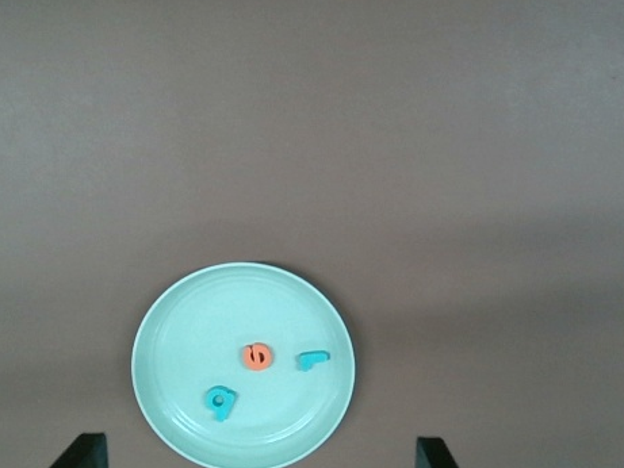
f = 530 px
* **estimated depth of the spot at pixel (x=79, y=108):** 45.1 centimetres
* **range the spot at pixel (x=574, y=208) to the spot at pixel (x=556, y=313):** 9.6 centimetres
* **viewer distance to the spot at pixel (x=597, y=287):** 48.0 centimetres
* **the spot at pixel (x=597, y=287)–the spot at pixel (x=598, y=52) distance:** 20.6 centimetres
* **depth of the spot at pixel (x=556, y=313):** 48.3 centimetres
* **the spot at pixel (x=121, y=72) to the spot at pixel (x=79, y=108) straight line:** 4.9 centimetres
